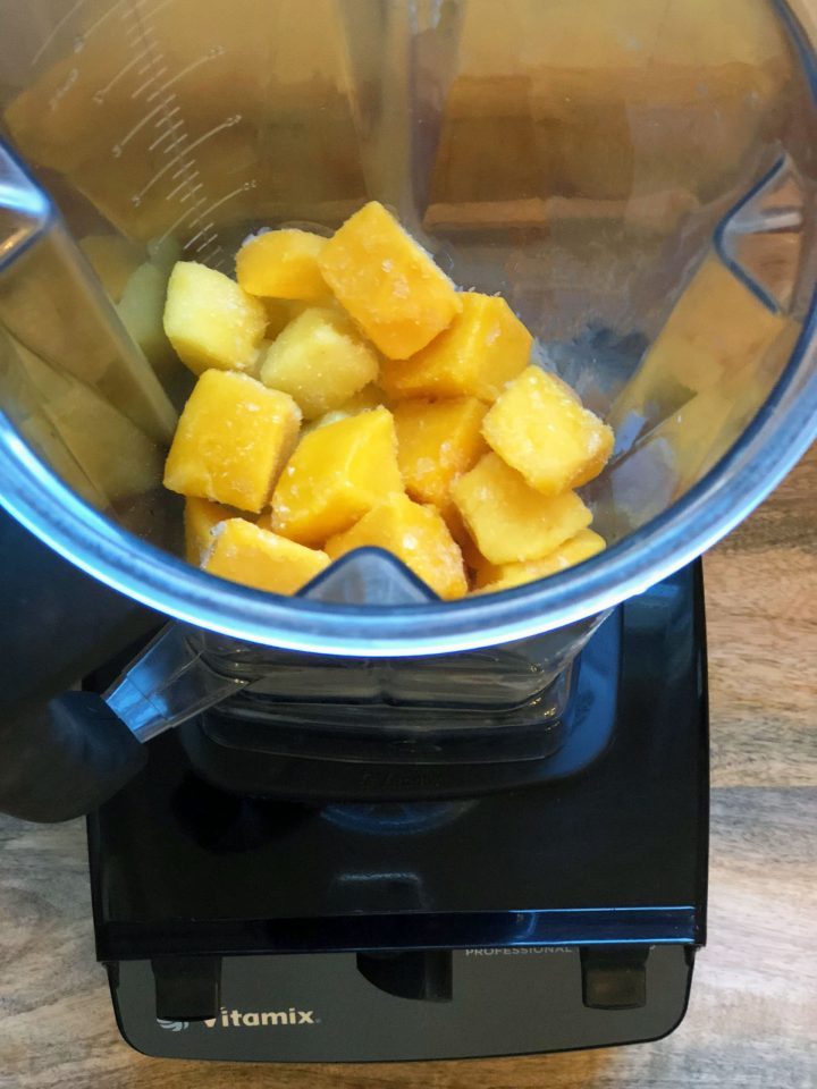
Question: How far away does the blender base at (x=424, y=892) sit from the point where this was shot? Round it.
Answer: Roughly 53 centimeters.

